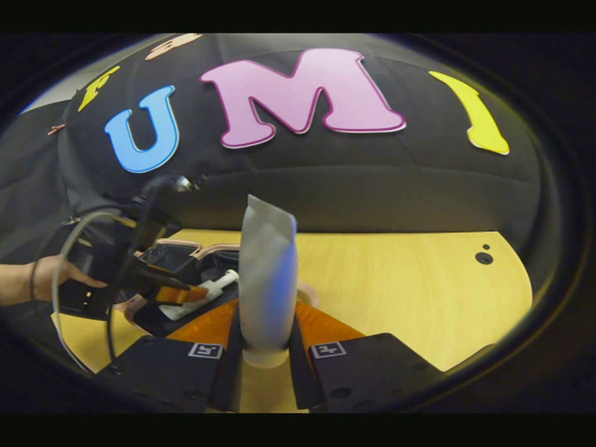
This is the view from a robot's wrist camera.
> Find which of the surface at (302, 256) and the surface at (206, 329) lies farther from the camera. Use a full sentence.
Between the surface at (302, 256) and the surface at (206, 329), the one lying at greater depth is the surface at (302, 256).
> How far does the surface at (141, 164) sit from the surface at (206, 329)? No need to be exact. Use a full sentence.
The distance from the surface at (206, 329) to the surface at (141, 164) is 24 inches.
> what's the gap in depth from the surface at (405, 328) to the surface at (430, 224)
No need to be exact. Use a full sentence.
How much farther the surface at (430, 224) is than the surface at (405, 328) from the camera: 7 inches.
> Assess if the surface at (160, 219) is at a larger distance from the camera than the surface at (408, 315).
No
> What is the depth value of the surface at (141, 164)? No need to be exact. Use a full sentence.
From the lens, the surface at (141, 164) is about 17 inches away.
